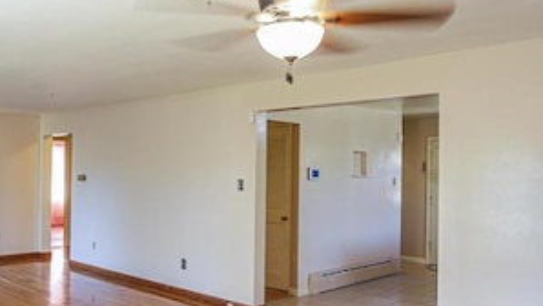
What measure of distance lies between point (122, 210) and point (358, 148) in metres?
3.23

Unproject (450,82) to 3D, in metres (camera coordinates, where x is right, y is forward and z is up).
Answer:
(1.31, 4.25, 0.51)

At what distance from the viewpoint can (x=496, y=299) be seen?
3.99m

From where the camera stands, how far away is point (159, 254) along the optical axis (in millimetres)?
6692

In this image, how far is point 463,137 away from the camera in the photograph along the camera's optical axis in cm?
418

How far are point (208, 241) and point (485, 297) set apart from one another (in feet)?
9.95

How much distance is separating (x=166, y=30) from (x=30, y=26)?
838mm

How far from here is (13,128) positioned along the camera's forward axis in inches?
335

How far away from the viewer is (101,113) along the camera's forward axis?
25.0 ft

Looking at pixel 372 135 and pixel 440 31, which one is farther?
pixel 372 135

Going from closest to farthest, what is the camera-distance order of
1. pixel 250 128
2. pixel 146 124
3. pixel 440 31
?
1. pixel 440 31
2. pixel 250 128
3. pixel 146 124

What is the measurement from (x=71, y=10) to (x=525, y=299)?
3420mm

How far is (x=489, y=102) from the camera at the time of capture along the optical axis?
4.06 m

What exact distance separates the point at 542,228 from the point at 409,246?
5.59 meters

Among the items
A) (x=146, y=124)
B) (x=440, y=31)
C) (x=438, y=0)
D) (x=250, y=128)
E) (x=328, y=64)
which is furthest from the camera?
(x=146, y=124)

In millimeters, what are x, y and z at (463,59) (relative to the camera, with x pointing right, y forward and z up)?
(1381, 4189, 674)

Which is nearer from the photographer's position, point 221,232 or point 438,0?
point 438,0

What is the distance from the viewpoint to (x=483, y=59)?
13.4 feet

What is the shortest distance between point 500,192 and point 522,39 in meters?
1.04

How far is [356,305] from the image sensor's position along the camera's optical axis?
6.17m

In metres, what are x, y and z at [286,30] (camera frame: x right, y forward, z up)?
(0.06, 2.41, 0.52)

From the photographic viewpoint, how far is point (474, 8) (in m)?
3.14

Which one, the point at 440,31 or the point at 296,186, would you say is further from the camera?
the point at 296,186
